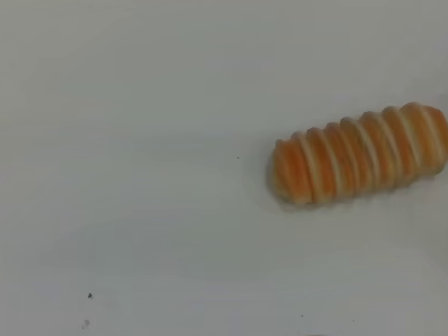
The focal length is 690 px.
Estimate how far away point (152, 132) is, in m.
0.568
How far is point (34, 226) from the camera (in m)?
0.525
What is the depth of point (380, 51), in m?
0.616
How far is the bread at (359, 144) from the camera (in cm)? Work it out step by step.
Real size ≈ 5.9 cm
Opposite edges: (354, 118), (370, 191)
Size in the image = √((370 − 354)² + (191 − 118)²) = 75 px
Distance = focal length × real size / size in the image = 690 × 5.9 / 75 = 54.3 cm
